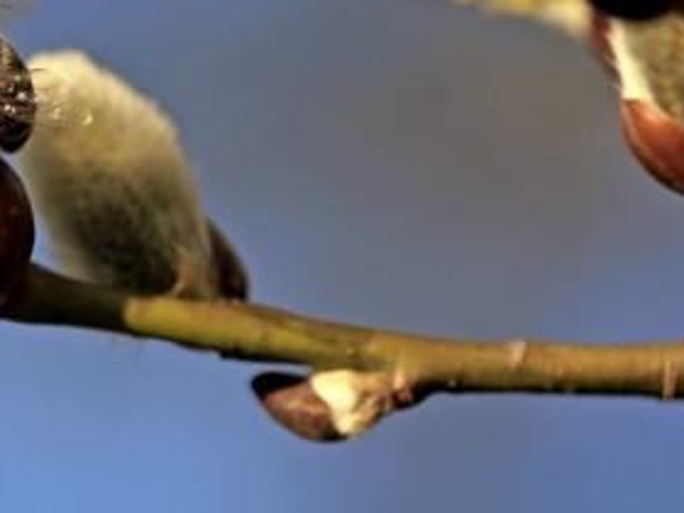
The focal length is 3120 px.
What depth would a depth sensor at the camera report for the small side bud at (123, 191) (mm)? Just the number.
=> 198
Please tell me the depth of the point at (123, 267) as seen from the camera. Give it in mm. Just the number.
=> 191
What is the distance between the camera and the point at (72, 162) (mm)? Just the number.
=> 199
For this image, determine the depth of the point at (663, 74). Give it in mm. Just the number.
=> 171
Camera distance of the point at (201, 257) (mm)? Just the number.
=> 193
